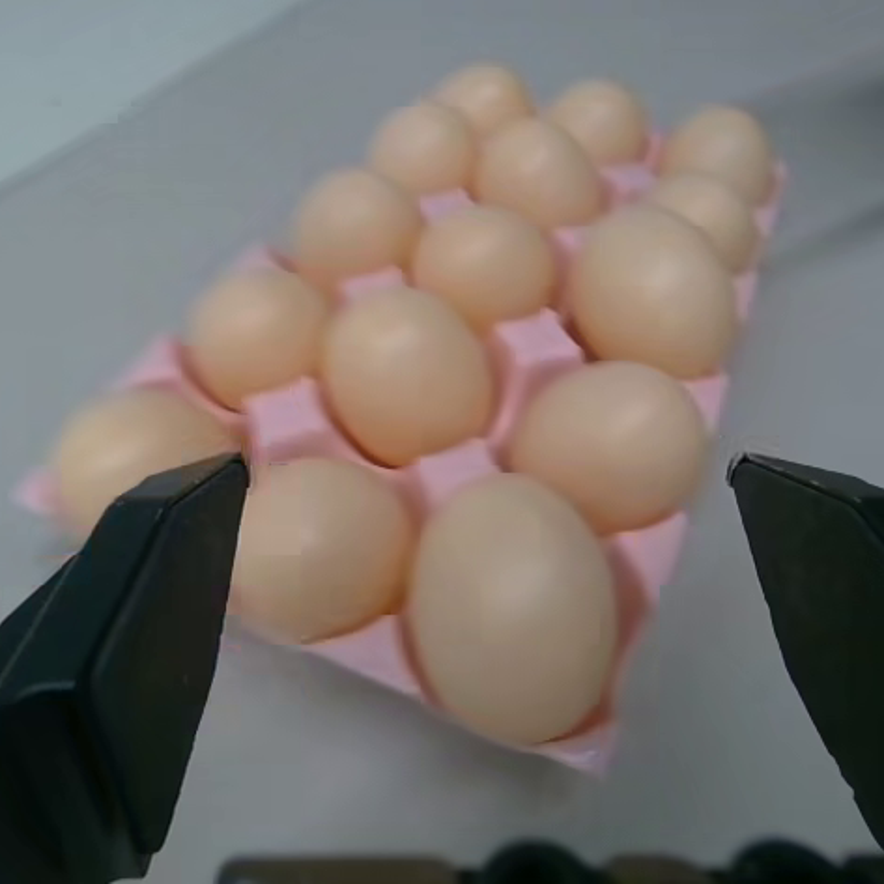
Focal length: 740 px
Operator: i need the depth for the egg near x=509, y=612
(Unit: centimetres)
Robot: Approximately 12.2 cm.
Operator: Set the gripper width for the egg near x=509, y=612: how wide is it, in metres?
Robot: Close to 0.037 m.
